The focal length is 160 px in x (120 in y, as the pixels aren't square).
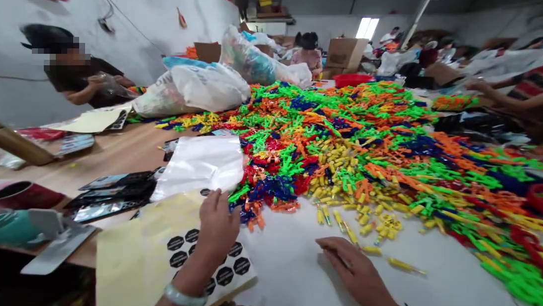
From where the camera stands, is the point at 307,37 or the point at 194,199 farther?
the point at 307,37

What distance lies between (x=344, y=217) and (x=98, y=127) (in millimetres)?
1219

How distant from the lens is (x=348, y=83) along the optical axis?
160.0cm

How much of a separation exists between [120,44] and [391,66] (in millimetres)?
4670

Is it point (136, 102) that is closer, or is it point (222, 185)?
point (222, 185)

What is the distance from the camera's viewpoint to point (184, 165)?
55.4cm

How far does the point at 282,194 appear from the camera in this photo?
0.439 metres

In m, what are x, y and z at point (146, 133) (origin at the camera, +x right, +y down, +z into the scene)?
(-0.659, -0.134, 0.816)

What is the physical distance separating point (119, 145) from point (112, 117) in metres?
0.313

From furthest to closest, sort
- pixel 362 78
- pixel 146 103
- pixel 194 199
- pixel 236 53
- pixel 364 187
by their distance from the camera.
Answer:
pixel 362 78, pixel 236 53, pixel 146 103, pixel 364 187, pixel 194 199

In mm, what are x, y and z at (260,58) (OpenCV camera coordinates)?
(-93, -1061, 1276)

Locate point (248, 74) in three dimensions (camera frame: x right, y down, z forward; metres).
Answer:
(-0.197, -0.876, 1.276)

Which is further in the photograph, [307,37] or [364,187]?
[307,37]

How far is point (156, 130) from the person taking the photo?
84.5 centimetres

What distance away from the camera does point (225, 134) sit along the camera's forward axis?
0.747m

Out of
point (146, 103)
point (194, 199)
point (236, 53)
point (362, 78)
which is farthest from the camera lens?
point (362, 78)

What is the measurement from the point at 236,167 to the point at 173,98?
29.27 inches

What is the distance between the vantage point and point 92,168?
599 mm

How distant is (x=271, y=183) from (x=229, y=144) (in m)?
0.289

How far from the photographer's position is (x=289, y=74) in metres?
1.398

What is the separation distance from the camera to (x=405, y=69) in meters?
2.693

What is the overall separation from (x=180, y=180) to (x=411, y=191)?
2.316 feet

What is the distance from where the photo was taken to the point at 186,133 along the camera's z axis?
0.810 meters
